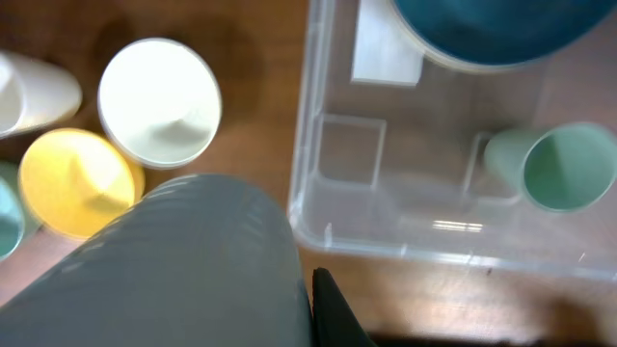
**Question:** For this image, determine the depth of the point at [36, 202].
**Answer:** About 33.6 cm.

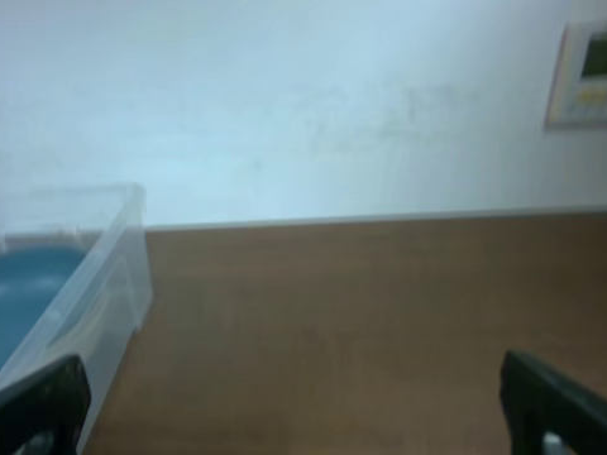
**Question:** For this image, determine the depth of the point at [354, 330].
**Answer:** About 42.4 cm.

